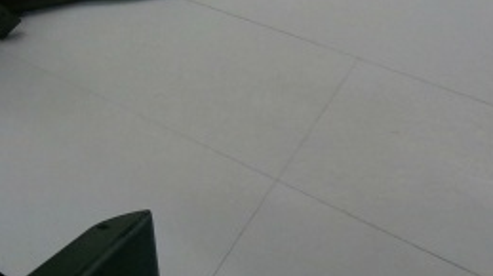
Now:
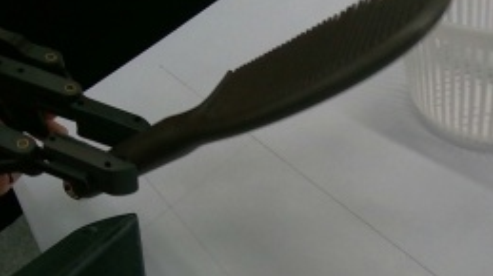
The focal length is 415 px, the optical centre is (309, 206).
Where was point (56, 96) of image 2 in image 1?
out of view
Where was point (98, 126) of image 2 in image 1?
moved
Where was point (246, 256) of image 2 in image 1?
[27, 35]
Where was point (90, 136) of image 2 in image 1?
moved
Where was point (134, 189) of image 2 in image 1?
moved
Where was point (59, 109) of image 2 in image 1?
moved
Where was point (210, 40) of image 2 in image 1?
out of view
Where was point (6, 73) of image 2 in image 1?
out of view
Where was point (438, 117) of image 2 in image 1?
out of view
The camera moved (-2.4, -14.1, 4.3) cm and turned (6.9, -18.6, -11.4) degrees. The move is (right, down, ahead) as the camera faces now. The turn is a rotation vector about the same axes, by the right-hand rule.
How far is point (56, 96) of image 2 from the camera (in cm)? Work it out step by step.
Match in image 1: out of view, so can't triangulate
Depth by eye ≈ 19.8 cm
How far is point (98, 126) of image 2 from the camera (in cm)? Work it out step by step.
Match in image 1: it moved, so can't triangulate
Depth by eye ≈ 19.9 cm
